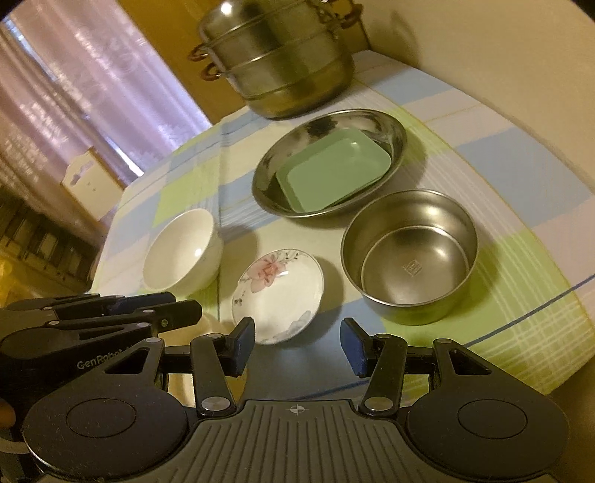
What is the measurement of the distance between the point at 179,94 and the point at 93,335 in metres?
1.663

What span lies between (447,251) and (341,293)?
11.0cm

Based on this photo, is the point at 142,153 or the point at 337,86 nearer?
the point at 337,86

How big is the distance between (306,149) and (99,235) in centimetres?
227.3

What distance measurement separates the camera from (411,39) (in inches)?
15.77

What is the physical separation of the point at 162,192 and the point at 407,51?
65.2 centimetres

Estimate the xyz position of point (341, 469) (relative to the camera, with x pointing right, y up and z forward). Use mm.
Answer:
(8, -37, 38)

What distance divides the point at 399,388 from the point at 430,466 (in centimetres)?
2.7

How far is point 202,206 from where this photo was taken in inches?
18.65

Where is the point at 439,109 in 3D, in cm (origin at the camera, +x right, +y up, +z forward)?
(22.1, 22.7, 34.4)

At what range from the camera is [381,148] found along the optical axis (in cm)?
32.6

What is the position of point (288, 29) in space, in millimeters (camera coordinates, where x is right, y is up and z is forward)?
(-13, 385, 354)

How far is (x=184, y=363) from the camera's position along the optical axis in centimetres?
8.3

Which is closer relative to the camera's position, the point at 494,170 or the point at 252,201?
the point at 494,170

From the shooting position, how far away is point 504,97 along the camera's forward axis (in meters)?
0.262

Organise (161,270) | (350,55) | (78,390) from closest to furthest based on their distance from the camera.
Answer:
(78,390) → (161,270) → (350,55)

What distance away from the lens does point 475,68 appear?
28.4 centimetres

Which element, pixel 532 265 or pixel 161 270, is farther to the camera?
pixel 161 270

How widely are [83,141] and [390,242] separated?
189.2 centimetres

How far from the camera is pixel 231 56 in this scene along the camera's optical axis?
40.4cm

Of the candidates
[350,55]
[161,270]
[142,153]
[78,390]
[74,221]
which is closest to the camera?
[78,390]

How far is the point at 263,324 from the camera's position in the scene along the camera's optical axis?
0.281 m

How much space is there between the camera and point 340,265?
0.281 meters
